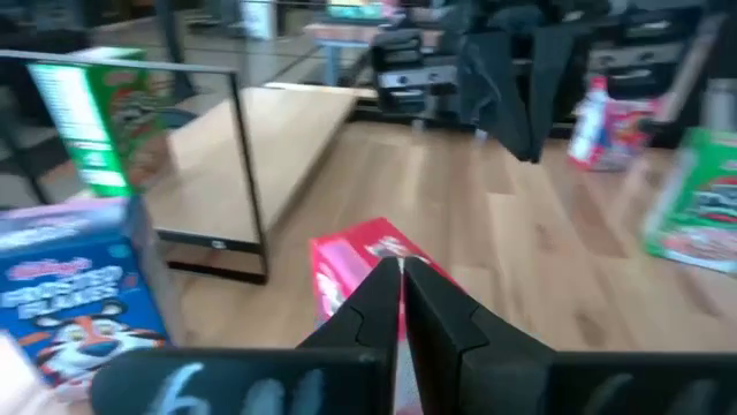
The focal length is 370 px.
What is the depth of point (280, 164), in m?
0.420
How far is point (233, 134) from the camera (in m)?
0.485
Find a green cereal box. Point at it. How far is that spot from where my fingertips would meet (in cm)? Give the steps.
Where the fingertips would meet: pixel (405, 275), depth ≈ 11.0 cm
Green cereal box: pixel (98, 97), depth ≈ 29.7 cm
Ahead = object depth − fingertip depth = 29.7 − 11.0 = 18.7 cm
Right of the fingertips ≈ -23.0 cm
Down from the fingertips ≈ -11.0 cm
Straight-line distance = √(ahead² + right² + down²) = √(18.7² + (-23.0)² + (-11.0)²) = 31.6 cm
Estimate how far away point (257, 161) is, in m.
0.423
